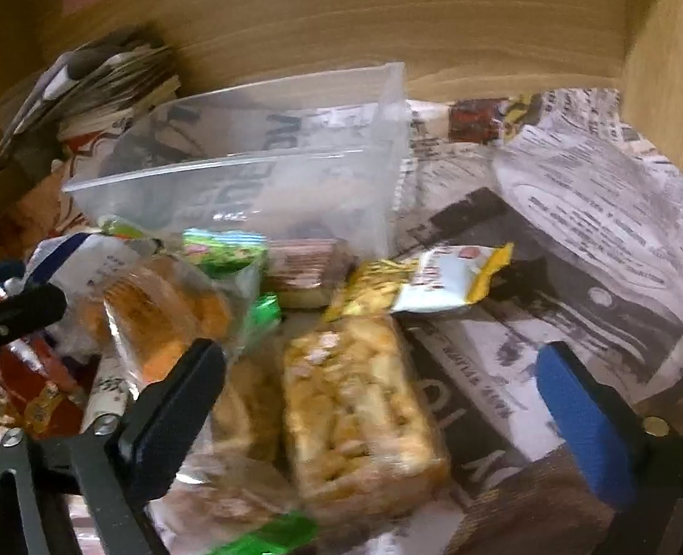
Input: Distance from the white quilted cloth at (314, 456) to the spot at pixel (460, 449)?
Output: The camera can't see the white quilted cloth from here.
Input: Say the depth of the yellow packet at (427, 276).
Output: 6.3 in.
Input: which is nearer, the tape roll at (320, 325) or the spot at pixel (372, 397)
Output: I don't see any tape roll in this image.
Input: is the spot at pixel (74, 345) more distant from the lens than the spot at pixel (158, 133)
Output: No.
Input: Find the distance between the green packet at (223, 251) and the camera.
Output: 7.2 in.
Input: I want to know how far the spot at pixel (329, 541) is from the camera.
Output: 4.4 in.
